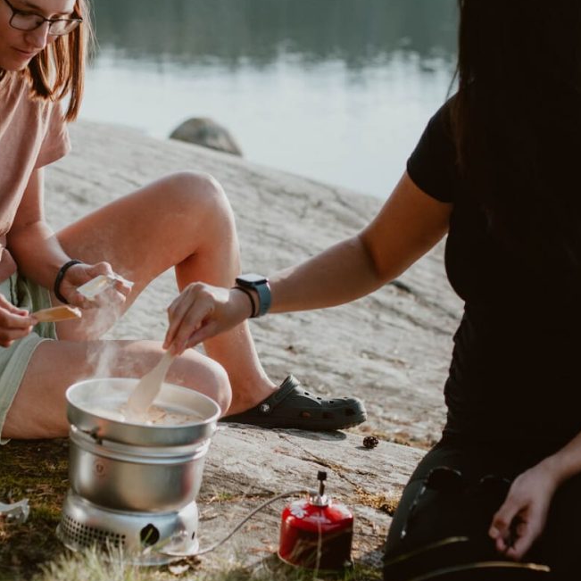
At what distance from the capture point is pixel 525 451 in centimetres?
312

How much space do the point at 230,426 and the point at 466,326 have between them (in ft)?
3.73

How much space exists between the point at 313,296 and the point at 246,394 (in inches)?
33.0

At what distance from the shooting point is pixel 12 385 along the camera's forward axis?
3.47m

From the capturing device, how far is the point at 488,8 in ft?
9.59

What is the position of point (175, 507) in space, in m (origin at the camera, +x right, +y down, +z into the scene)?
(-0.27, 0.52, 2.94)

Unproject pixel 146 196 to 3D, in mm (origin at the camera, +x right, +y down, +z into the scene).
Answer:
(-461, -301, 3938)

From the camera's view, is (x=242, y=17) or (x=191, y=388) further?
(x=242, y=17)

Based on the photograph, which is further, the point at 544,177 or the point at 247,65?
the point at 247,65

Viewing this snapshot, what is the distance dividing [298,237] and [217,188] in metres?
4.04

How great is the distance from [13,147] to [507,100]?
5.02 ft

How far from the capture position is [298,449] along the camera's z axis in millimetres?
3988

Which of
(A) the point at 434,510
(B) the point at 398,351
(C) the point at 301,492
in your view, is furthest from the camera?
(B) the point at 398,351

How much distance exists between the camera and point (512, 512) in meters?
2.80

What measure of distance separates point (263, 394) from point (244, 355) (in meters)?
0.19

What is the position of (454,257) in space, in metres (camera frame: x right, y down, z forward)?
(0.43, -0.09, 3.20)

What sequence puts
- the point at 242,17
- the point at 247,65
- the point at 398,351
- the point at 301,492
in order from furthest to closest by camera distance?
1. the point at 242,17
2. the point at 247,65
3. the point at 398,351
4. the point at 301,492

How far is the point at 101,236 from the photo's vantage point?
3.97m

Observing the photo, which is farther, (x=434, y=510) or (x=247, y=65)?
(x=247, y=65)

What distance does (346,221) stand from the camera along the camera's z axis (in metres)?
8.82

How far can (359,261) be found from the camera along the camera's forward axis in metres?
3.45

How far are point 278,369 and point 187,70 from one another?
1641cm

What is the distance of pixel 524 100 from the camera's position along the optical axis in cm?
296
